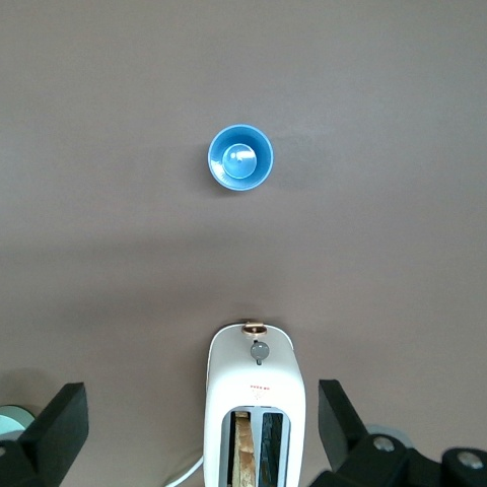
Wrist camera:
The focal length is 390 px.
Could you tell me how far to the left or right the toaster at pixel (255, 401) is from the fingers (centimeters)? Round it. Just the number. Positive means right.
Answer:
5
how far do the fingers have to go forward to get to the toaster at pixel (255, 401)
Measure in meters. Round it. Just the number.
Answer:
0.32
